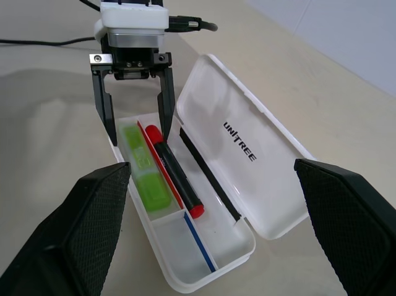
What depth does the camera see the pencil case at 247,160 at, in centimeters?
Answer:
~26.9 centimeters.
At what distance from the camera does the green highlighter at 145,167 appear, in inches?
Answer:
~10.6 inches.
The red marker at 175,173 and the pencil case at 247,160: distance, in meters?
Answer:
~0.080 meters.
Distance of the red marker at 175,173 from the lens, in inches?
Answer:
~10.4 inches.
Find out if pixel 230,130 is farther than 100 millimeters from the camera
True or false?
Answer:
True.
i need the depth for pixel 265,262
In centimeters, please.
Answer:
~22.5 centimeters.
